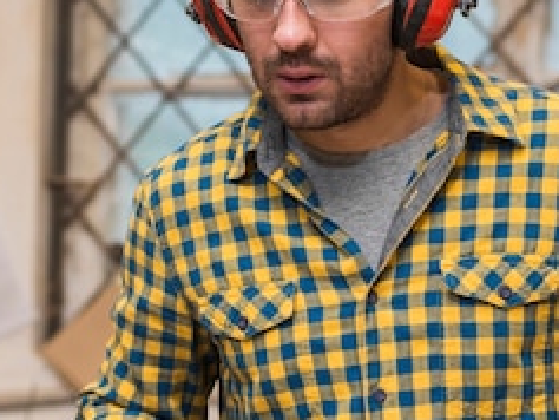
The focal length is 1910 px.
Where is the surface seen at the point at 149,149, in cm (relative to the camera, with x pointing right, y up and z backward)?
(-31, 14, -450)

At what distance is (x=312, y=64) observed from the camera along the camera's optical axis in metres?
1.86

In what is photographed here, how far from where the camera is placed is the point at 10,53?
14.8ft

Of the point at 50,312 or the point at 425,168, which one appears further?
the point at 50,312

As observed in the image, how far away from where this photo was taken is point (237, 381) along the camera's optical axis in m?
1.99

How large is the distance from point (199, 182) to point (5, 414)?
2.55 m

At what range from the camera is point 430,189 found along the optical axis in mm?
1919

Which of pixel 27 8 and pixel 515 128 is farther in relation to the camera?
pixel 27 8

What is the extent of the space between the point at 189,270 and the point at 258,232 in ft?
0.28

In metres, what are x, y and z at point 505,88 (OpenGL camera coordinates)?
(0.23, 0.13, -1.99)

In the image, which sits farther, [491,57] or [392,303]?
[491,57]

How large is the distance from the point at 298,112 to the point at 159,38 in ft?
8.83

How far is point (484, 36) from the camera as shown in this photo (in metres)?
4.33

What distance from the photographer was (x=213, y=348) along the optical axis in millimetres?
2074

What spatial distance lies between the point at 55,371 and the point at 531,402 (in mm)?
2644

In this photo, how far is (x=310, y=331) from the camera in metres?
1.92

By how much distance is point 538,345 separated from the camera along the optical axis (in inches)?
75.6

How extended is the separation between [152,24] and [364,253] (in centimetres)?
267

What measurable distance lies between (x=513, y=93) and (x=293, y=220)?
262 mm

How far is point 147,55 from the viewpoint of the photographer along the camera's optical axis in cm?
452

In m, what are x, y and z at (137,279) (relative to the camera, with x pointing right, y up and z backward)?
(-0.15, -0.07, -2.06)
